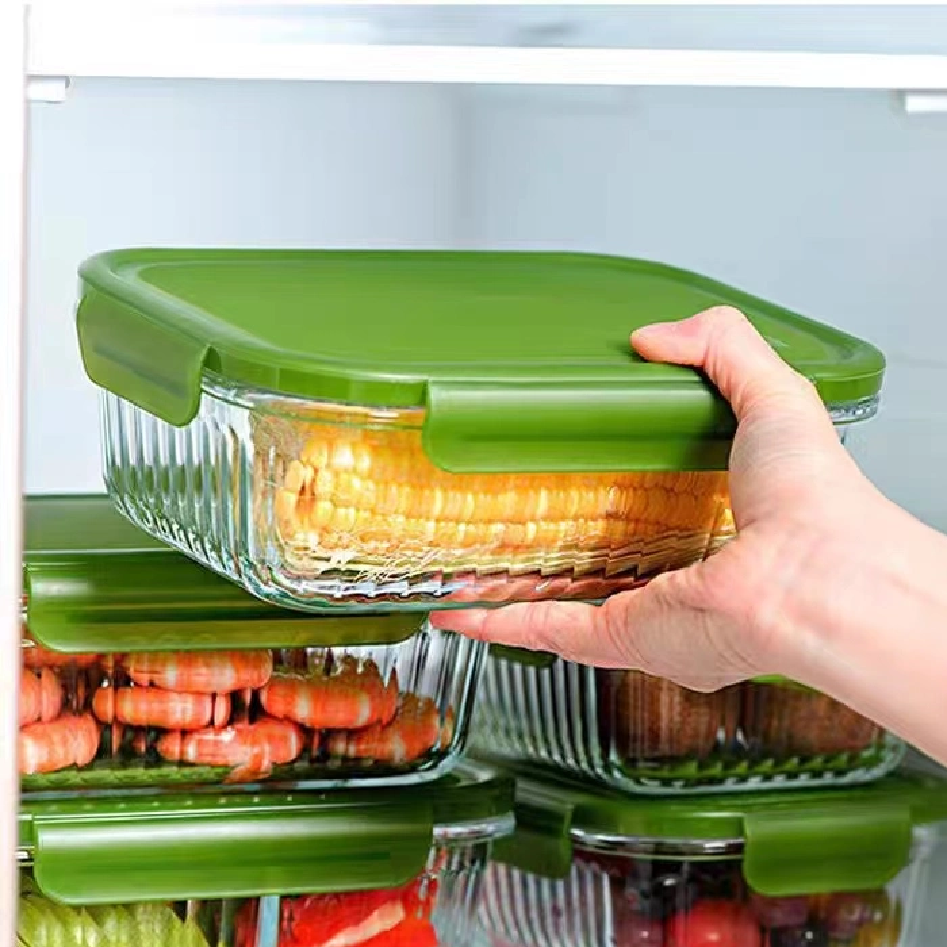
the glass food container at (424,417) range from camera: 80.9 cm
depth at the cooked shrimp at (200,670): 90.4 cm
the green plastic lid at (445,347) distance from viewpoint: 84.0 cm
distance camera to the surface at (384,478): 81.7 cm
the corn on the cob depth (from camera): 82.7 cm
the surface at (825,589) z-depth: 80.3 cm
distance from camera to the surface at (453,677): 93.8 cm
